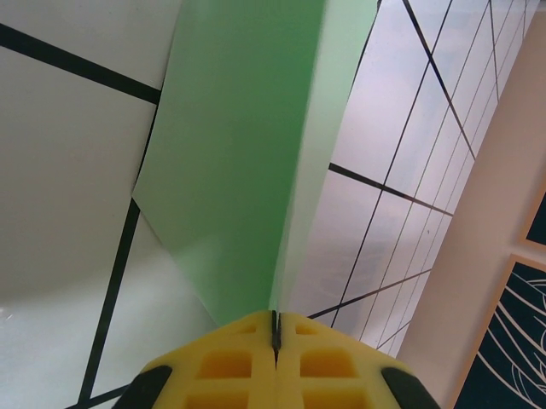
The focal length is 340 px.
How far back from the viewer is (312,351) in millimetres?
70

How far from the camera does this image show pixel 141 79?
0.088 meters

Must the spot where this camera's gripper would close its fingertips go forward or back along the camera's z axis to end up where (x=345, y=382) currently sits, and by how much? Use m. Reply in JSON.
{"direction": "back", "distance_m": 0.035}

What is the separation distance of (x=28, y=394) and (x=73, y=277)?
0.035m

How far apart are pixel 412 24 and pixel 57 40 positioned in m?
0.199

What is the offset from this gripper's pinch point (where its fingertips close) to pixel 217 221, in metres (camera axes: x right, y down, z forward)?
(-0.020, -0.029, 0.022)

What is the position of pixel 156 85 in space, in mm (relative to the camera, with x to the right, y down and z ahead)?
(-31, -33, 91)

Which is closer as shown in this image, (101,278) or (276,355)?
(276,355)

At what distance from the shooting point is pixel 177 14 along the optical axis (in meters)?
0.089

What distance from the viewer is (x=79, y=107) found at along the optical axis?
0.258 ft

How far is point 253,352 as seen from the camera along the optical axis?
0.226 feet

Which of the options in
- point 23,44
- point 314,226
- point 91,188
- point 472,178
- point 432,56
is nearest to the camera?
point 23,44

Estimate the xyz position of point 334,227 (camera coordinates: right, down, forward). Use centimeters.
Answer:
(4.0, 1.3, 21.2)

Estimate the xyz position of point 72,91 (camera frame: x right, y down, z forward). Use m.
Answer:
(-0.045, -0.026, 0.076)

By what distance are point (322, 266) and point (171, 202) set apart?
0.136 meters

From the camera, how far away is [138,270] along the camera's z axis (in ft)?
0.353

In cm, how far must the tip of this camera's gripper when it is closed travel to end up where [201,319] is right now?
5.7

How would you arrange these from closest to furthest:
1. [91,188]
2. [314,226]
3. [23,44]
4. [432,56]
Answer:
[23,44]
[91,188]
[314,226]
[432,56]

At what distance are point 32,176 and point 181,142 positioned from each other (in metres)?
0.039

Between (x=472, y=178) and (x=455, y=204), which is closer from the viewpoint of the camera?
(x=455, y=204)

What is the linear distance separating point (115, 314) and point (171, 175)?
0.048 m

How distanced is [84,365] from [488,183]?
0.681 meters

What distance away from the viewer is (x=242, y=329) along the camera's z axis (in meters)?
0.080

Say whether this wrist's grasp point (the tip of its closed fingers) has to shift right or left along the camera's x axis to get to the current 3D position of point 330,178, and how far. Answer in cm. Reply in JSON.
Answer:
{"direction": "right", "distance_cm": 3.1}

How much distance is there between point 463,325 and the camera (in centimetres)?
61.5

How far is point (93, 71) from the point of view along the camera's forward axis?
7.8 cm

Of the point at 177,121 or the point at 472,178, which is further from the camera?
the point at 472,178
